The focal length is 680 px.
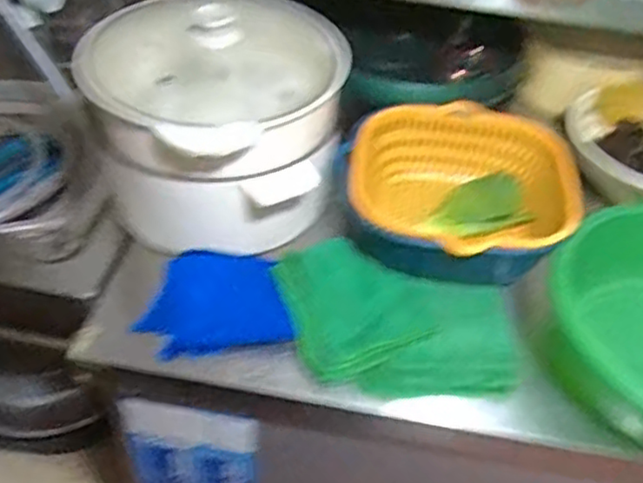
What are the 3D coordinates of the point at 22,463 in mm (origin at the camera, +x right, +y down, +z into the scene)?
(-573, 425, 1301)

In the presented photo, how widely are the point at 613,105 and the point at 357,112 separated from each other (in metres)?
0.324

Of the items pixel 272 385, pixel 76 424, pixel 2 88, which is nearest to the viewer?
pixel 272 385

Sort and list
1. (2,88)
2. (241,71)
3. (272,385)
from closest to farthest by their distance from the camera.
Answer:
(272,385), (241,71), (2,88)

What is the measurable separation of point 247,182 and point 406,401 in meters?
0.257

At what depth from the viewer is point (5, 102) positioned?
3.485 ft

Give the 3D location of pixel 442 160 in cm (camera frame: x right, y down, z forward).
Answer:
(14.6, -9.8, 81.8)

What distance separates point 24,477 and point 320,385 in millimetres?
914

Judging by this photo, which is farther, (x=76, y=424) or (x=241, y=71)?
(x=76, y=424)

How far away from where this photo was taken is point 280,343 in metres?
0.667

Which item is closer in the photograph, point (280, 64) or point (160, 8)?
point (160, 8)

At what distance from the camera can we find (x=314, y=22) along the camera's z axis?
0.749 metres

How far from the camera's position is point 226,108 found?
0.773 metres

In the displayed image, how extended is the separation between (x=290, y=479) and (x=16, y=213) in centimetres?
53.1

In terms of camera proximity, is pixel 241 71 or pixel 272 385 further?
pixel 241 71

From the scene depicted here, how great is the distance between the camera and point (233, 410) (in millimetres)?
696

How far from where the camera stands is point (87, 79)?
0.687 metres

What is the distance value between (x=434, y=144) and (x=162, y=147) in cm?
34.5

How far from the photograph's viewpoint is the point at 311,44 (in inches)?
30.02

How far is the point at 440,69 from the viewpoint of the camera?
88.0 cm

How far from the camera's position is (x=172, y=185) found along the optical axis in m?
0.665

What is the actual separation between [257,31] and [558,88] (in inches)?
17.34

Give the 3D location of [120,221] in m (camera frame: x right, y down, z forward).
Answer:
(-0.225, -0.023, 0.759)
